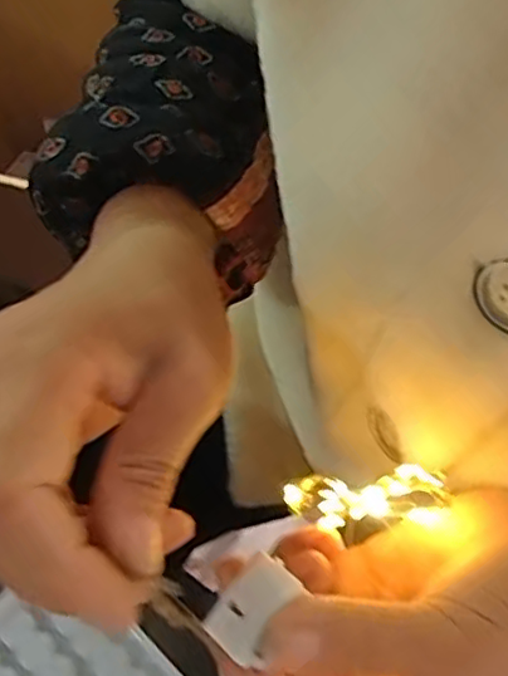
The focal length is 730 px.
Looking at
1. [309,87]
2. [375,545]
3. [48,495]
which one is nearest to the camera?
[48,495]

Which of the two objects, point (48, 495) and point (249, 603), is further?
point (249, 603)

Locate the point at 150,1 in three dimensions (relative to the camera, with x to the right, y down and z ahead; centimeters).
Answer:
(-4.8, -15.7, 33.7)

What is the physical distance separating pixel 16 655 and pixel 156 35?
10.05 inches

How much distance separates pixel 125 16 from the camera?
1.112 feet

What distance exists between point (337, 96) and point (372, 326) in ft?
0.249

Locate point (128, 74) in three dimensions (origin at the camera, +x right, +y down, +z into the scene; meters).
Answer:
(-0.051, -0.107, 0.295)

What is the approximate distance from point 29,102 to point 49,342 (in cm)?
93.2

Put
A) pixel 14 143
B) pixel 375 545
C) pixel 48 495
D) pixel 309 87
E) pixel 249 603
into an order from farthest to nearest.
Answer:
pixel 14 143, pixel 375 545, pixel 309 87, pixel 249 603, pixel 48 495

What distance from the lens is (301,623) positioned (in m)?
0.200

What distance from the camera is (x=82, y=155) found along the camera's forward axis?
269 mm

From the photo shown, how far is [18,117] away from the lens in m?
1.024

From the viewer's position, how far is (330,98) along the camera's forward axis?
0.225 meters

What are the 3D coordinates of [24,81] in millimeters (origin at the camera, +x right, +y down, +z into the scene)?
(-310, -348, 993)

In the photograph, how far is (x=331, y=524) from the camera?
0.801ft

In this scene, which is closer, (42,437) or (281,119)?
(42,437)

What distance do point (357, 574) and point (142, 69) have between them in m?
0.214

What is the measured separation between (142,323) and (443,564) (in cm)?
13.1

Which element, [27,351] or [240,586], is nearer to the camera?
[27,351]

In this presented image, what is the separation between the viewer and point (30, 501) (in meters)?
0.172

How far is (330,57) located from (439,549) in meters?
0.168

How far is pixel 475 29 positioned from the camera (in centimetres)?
18.0

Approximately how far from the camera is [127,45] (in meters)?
0.317
